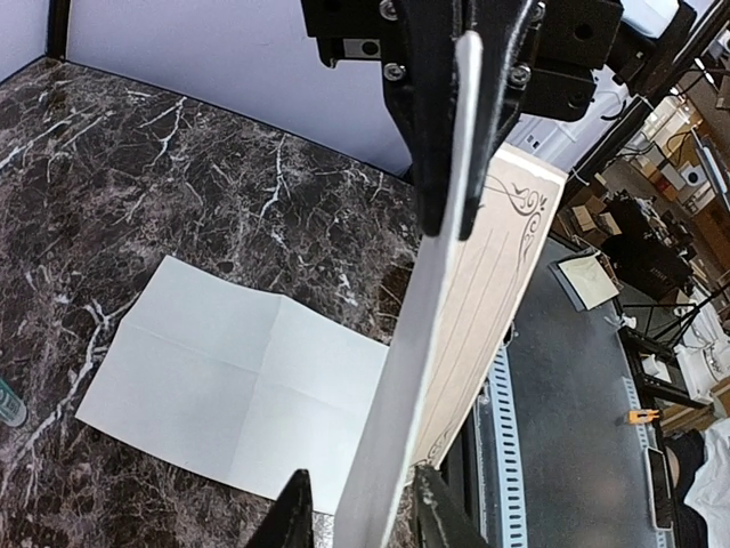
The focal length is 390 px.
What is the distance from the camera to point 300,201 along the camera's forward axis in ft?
1.63

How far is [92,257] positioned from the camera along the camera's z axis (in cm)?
31.9

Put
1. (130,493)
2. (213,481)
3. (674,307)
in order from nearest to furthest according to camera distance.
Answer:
1. (130,493)
2. (213,481)
3. (674,307)

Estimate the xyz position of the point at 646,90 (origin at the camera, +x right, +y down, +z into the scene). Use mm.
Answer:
(311, -197, 306)

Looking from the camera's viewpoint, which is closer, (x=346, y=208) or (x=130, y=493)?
(x=130, y=493)

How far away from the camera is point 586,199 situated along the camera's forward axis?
3.09m

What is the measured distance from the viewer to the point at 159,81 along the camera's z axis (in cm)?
57.1

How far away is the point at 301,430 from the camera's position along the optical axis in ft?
1.03

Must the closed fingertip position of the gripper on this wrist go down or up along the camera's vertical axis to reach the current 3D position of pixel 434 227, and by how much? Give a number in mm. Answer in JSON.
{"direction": "up", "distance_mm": 62}

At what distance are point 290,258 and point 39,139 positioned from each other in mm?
366

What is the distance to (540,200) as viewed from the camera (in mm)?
147

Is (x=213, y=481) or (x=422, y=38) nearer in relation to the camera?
(x=422, y=38)

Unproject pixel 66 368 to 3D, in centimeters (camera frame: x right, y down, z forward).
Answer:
(-23.6, 7.5, 25.3)

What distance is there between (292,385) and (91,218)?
0.882 ft

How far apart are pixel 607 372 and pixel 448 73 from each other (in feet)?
2.33

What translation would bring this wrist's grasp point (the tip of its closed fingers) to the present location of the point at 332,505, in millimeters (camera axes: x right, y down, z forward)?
(-22, 136, 195)

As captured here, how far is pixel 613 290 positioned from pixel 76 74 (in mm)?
1145

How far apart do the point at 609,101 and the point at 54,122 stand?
681 millimetres

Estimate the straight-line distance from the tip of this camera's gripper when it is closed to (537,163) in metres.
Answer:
0.13

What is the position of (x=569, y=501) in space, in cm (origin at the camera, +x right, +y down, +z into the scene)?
(26.8, 28.3, 38.3)

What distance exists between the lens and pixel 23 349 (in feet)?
0.79

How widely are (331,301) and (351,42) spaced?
12.51 inches

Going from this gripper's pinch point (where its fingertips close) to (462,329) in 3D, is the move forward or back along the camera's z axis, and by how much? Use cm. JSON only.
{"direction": "forward", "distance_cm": 7.2}

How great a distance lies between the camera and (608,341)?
0.65m

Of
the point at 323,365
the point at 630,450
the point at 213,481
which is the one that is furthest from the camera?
the point at 630,450

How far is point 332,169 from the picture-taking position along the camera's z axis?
57.0 cm
